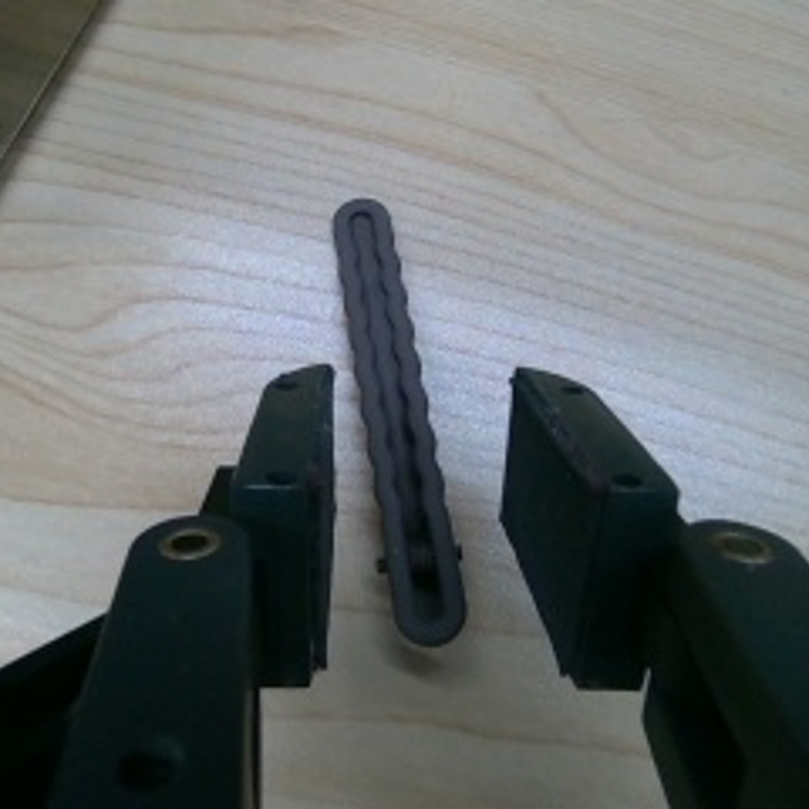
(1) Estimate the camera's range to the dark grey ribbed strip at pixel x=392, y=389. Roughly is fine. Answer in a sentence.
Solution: In camera coordinates, the dark grey ribbed strip at pixel x=392, y=389 has a depth of 0.12 metres.
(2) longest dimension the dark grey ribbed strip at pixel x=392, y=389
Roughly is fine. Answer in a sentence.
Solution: Based on the photo, the length of the dark grey ribbed strip at pixel x=392, y=389 is estimated at 0.08 metres.
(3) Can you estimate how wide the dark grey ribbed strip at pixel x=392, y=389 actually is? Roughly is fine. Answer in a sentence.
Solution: For the dark grey ribbed strip at pixel x=392, y=389, the width is 0.01 metres.
